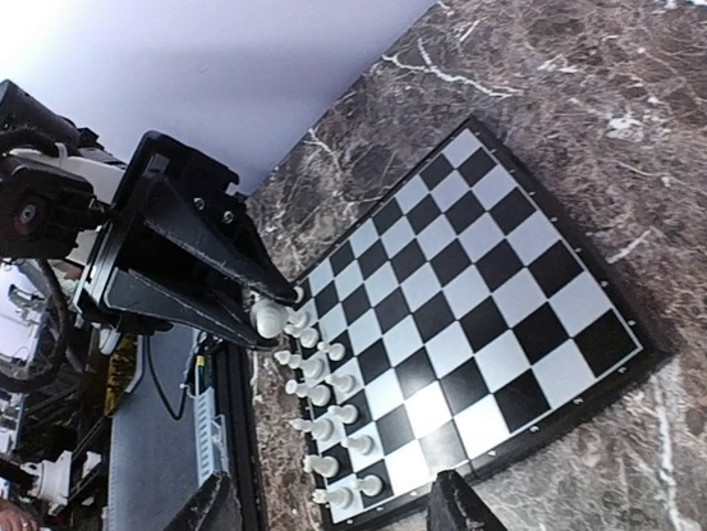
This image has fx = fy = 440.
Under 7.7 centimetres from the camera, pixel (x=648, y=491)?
nope
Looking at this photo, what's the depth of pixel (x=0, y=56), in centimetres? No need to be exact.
48 centimetres
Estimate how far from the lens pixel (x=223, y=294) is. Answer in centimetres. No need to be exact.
21 centimetres
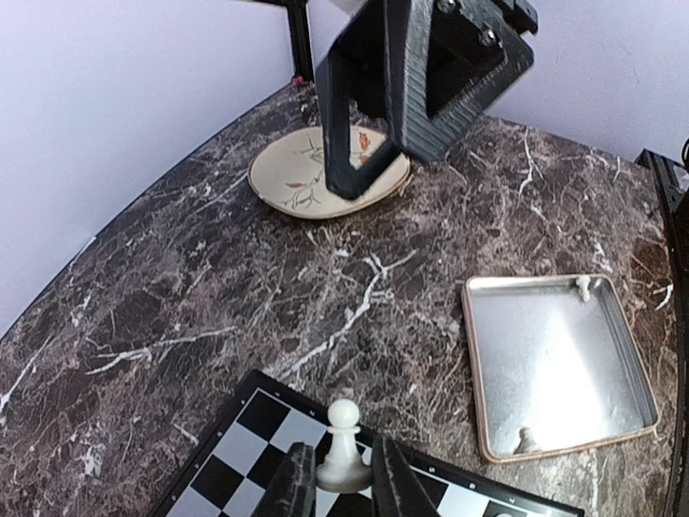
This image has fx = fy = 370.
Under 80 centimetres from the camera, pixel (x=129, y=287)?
yep
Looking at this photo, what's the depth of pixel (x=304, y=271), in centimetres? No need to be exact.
37 centimetres
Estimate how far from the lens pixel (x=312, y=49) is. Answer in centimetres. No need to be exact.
73 centimetres
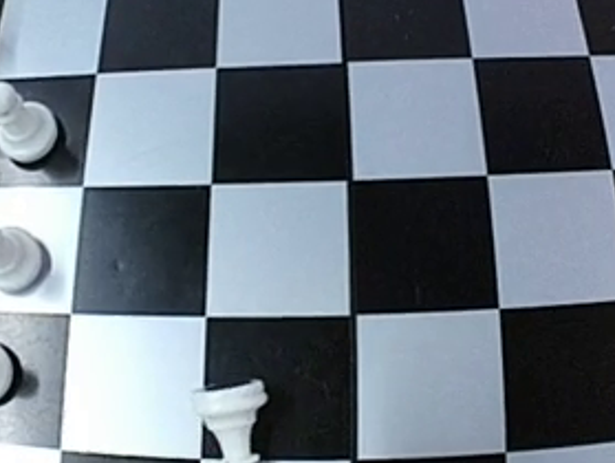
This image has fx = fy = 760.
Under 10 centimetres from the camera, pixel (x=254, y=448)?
nope
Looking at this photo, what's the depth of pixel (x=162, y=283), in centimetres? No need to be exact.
17 centimetres
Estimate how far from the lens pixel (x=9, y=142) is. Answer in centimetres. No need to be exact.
18 centimetres
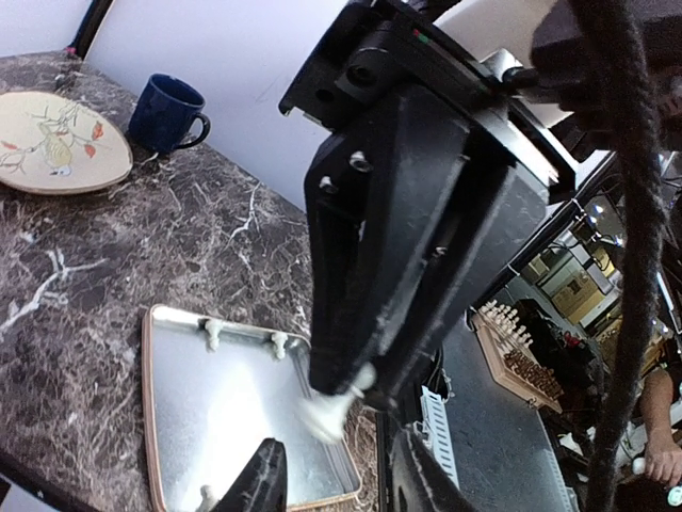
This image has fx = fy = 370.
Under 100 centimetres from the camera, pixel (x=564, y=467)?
yep
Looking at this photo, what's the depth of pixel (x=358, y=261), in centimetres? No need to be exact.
9 centimetres
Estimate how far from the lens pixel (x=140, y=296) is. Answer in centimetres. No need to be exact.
28 centimetres
